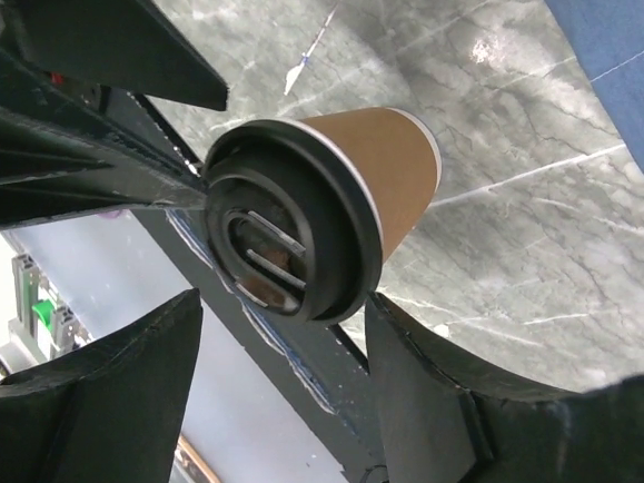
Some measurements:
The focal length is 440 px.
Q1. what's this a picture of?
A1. it's a close-up of a brown cup with a black lid between the black parts of a gripper, above a grey marbled surface.

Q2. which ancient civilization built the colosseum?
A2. the romans built it.

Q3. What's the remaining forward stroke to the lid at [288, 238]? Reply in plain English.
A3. The forward distance from the fingertips along the gripper's axis to the lid at [288, 238] is 2.2 cm.

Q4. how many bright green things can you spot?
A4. just one

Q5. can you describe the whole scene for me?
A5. a brown cup with a black lid is in the middle, with black gripper parts around it. behind it is a grey marbled surface with white veins, and something blue shows in the top right corner. on the lower left there's a dark edge, a pale flat surface and a small bit of green.

